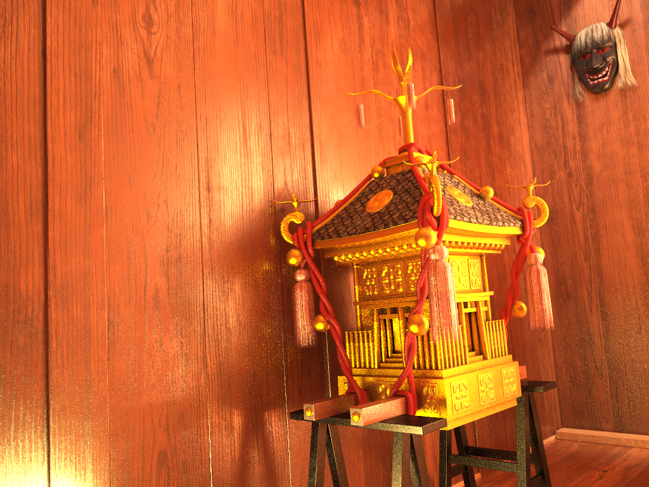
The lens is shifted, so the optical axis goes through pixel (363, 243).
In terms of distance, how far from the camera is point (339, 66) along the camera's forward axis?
201 centimetres

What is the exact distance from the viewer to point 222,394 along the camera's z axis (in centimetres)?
149

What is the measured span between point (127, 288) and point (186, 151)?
1.32 feet

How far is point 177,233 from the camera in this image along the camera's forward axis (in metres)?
1.46

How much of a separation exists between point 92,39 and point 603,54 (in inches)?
93.2

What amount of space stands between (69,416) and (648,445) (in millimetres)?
2375

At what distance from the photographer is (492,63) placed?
2.88 m

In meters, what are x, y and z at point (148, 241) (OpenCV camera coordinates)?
(-0.54, 0.00, 1.40)

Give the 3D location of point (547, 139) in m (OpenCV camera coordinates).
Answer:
(0.99, -0.56, 3.01)

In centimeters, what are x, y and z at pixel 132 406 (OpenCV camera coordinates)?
(-54, 38, 132)

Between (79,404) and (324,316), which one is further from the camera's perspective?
(324,316)

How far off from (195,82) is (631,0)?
89.0 inches

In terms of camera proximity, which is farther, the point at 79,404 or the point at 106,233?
the point at 106,233

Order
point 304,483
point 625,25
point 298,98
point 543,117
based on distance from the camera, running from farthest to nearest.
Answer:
point 543,117 > point 625,25 > point 298,98 > point 304,483

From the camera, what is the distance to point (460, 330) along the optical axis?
59.1 inches

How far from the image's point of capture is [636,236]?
2.69m

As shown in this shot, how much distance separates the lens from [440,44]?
2521mm

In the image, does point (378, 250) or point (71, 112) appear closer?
point (71, 112)

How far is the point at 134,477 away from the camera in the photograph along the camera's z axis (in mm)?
1297

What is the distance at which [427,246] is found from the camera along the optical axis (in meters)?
1.31

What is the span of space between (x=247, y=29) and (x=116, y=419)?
1.17 m

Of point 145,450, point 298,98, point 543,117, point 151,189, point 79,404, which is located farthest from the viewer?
point 543,117

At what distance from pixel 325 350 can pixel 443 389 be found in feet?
1.66
